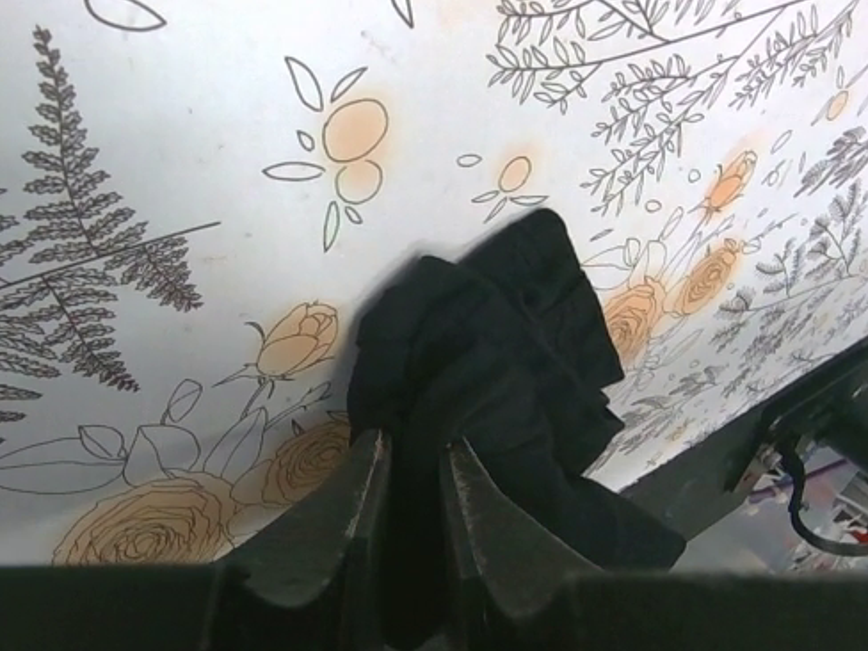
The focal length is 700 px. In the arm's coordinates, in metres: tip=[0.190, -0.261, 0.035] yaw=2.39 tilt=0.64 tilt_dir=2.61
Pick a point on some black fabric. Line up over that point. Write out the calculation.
Black fabric: pixel (488, 347)
Going straight down, the gripper lands at: (360, 388)
Offset right in the picture ≈ 0.019 m
Offset up in the picture ≈ 0.018 m
Picture right, in the arm's axes = (cos(yaw), sin(yaw)) = (cos(2.39), sin(2.39)) = (-0.731, 0.683)
Picture up, in the arm's axes = (-sin(yaw), cos(yaw)) = (-0.683, -0.731)
Move = offset right × picture right + offset up × picture up = 0.019 × (-0.731, 0.683) + 0.018 × (-0.683, -0.731) = (-0.026, 0.000) m
New position = tip + move = (0.190, -0.261) + (-0.026, 0.000) = (0.164, -0.261) m
Distance to move = √((-0.026)² + 0.000²) = 0.026 m
Already lined up (within 0.02 m)? 0.026 ≥ 0.02, so no
